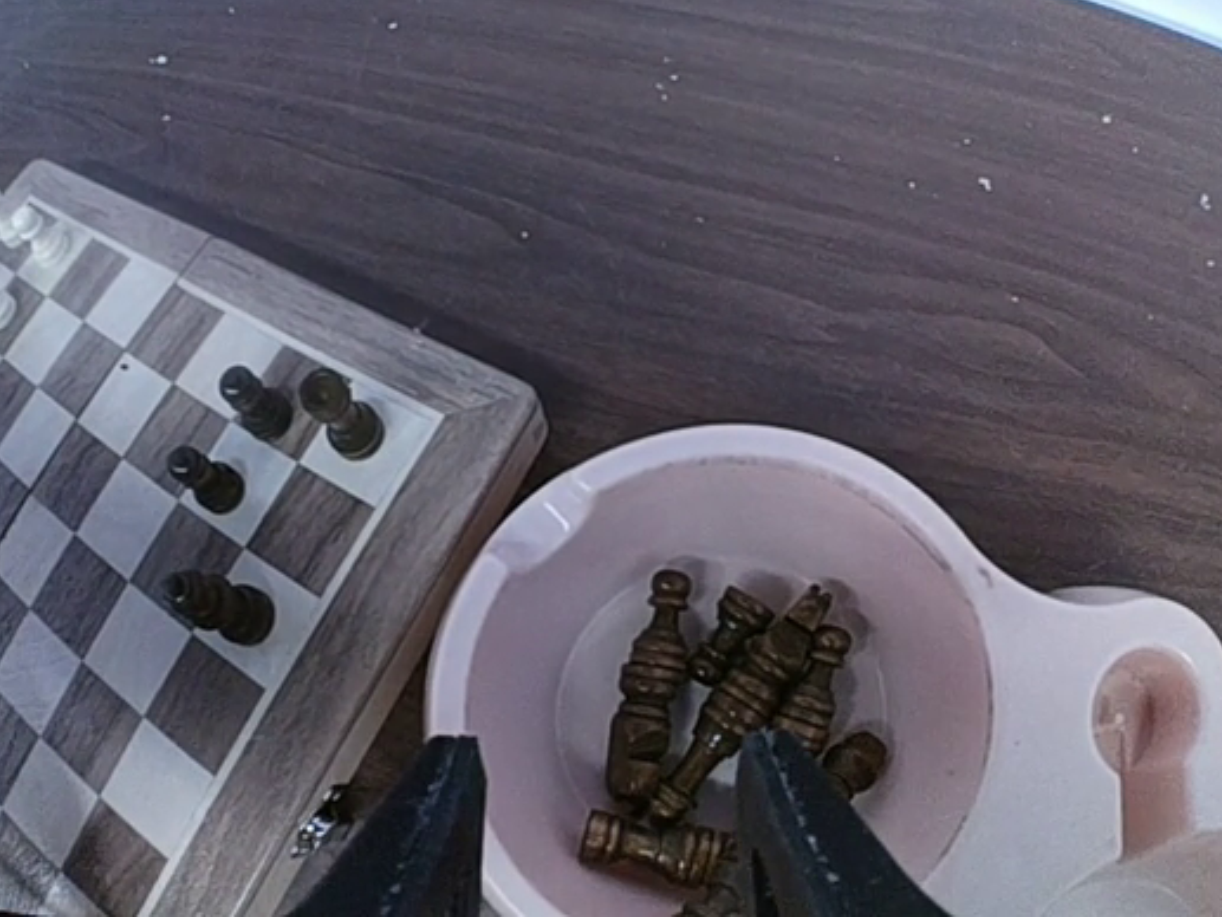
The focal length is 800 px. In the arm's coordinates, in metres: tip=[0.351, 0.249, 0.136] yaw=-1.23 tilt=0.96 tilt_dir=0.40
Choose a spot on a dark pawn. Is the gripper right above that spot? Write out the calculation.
Dark pawn: at (263, 407)
Spot straight below the gripper: (650, 776)
Offset right in the image ≈ -0.108 m
Offset up in the image ≈ 0.099 m
Image right, in the arm's axes = (cos(yaw), sin(yaw)) = (cos(-1.23), sin(-1.23)) = (0.334, -0.942)
Image up, in the arm's axes = (-sin(yaw), cos(yaw)) = (0.942, 0.334)
Move = offset right · image right + offset up · image up = -0.108 · (0.334, -0.942) + 0.099 · (0.942, 0.334) = (0.057, 0.135) m
New position = tip + move = (0.351, 0.249) + (0.057, 0.135) = (0.408, 0.384) m
Length of the move = √(0.057² + 0.135²) = 0.147 m
Lined up (within 0.02 m)? 0.147 ≥ 0.02, so no
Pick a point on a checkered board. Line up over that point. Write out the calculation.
Checkered board: at (36, 729)
Spot straight below the gripper: (650, 776)
Offset right in the image ≈ -0.187 m
Offset up in the image ≈ -0.005 m, ignoring height (the point only appears above the landing spot because of the viewpoint)
Image right, in the arm's axes = (cos(yaw), sin(yaw)) = (cos(-1.23), sin(-1.23)) = (0.334, -0.942)
Image up, in the arm's axes = (-sin(yaw), cos(yaw)) = (0.942, 0.334)
Move = offset right · image right + offset up · image up = -0.187 · (0.334, -0.942) + (-0.005) · (0.942, 0.334) = (-0.067, 0.174) m
New position = tip + move = (0.351, 0.249) + (-0.067, 0.174) = (0.284, 0.423) m
Length of the move = √((-0.067)² + 0.174²) = 0.186 m
Lined up already (within 0.02 m)? 0.186 ≥ 0.02, so no
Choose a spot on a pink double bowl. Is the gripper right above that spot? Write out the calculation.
Pink double bowl: at (1071, 776)
Spot straight below the gripper: (650, 776)
Offset right in the image ≈ 0.098 m
Offset up in the image ≈ -0.013 m
Image right, in the arm's axes = (cos(yaw), sin(yaw)) = (cos(-1.23), sin(-1.23)) = (0.334, -0.942)
Image up, in the arm's axes = (-sin(yaw), cos(yaw)) = (0.942, 0.334)
Move = offset right · image right + offset up · image up = 0.098 · (0.334, -0.942) + (-0.013) · (0.942, 0.334) = (0.020, -0.097) m
New position = tip + move = (0.351, 0.249) + (0.020, -0.097) = (0.371, 0.152) m
Length of the move = √(0.020² + (-0.097)²) = 0.099 m
Lined up (within 0.02 m)? 0.099 ≥ 0.02, so no
